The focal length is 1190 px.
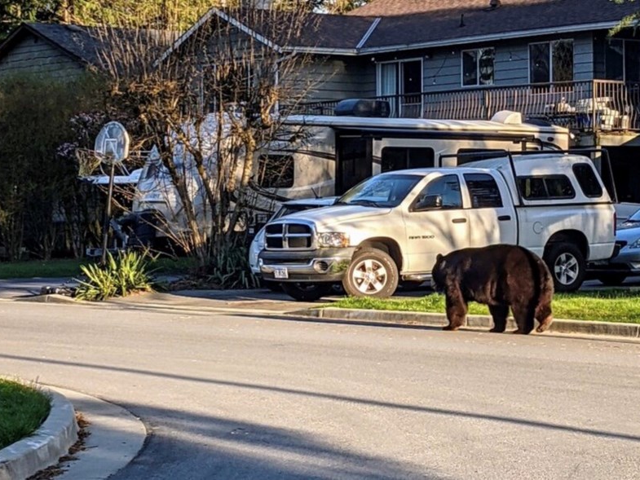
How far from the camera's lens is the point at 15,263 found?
91.0 feet

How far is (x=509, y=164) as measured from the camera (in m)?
18.7

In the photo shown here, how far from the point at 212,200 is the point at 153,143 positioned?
148cm

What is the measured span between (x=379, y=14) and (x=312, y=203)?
19.6 m

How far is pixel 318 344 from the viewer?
13.5 metres

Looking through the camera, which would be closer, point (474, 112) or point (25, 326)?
point (25, 326)

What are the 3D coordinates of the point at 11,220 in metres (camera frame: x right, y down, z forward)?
(-7.34, -0.46, 28.40)

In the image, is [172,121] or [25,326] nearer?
[25,326]

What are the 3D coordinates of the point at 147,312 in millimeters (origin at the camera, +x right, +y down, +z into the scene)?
(-2557, 1079, 17733)

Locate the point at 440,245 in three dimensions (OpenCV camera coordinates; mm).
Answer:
(1827, 86, 17964)

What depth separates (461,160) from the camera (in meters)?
25.6

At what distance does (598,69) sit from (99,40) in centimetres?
1416

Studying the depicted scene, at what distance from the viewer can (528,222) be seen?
18370 millimetres

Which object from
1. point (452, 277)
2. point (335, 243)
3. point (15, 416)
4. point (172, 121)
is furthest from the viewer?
point (172, 121)

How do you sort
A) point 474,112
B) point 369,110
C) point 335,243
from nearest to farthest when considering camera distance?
point 335,243, point 369,110, point 474,112

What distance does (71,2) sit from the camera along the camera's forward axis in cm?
4761

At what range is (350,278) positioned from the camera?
17.7 meters

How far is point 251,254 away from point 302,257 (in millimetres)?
2094

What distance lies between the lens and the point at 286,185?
24.0 metres

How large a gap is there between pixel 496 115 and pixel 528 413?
1821cm

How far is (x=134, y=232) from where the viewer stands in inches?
961

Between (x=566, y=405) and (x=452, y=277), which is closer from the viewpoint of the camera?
(x=566, y=405)

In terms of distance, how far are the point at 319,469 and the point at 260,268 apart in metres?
11.0
